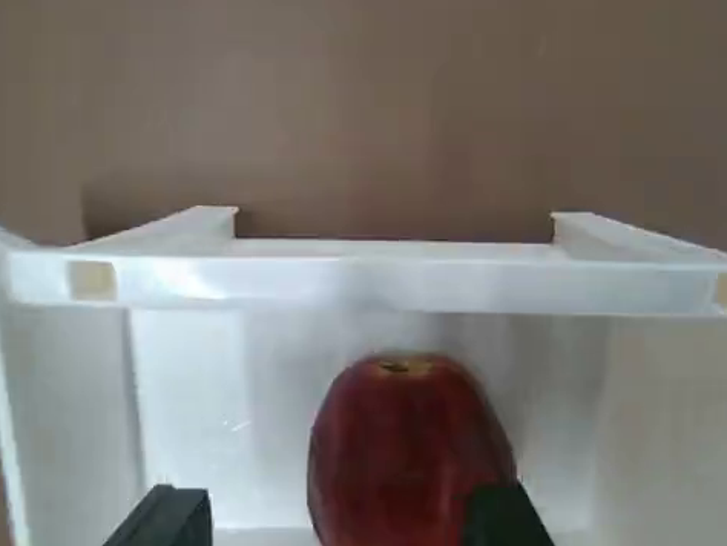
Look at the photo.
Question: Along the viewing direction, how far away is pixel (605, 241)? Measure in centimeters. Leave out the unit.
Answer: 17.3

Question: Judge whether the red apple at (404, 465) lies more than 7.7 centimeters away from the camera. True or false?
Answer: True.

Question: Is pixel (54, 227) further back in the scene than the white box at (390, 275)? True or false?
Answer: True.

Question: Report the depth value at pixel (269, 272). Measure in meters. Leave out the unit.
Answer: 0.123

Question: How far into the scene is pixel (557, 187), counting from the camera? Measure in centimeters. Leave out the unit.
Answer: 22.6

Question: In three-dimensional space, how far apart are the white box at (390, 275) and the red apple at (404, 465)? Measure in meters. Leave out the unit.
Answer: 0.087

